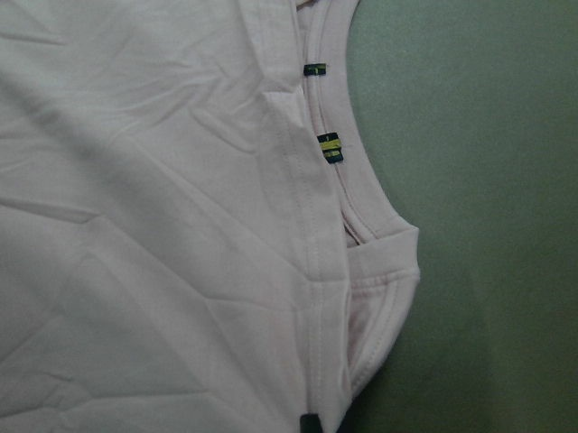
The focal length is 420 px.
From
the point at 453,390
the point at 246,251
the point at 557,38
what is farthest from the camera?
the point at 557,38

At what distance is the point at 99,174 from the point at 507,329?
222 millimetres

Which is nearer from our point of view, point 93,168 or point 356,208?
point 356,208

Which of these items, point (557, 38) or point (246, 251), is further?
point (557, 38)

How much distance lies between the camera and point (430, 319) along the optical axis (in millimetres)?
196

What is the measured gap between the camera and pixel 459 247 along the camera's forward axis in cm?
20.5

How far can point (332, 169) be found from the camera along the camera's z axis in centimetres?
21.8

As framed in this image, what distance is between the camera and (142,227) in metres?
0.222

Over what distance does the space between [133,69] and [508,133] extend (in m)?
0.216

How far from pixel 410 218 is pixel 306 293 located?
2.54 inches

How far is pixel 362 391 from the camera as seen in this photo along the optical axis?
18.9 cm

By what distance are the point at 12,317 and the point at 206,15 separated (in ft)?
0.657

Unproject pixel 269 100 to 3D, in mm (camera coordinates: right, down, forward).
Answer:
(-11, -63, 230)

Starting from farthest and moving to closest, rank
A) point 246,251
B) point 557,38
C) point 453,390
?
point 557,38
point 246,251
point 453,390

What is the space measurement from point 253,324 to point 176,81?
5.77 inches

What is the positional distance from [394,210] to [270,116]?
0.273 feet

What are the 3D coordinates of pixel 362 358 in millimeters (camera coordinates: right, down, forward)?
(32, 63, 184)

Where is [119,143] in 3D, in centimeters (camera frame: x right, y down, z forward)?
(-9.5, -4.0, 23.2)

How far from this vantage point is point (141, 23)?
0.258 metres

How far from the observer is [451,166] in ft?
0.709

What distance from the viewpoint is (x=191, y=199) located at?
22.2 cm

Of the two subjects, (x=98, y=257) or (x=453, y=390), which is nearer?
(x=453, y=390)

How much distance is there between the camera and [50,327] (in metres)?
0.210
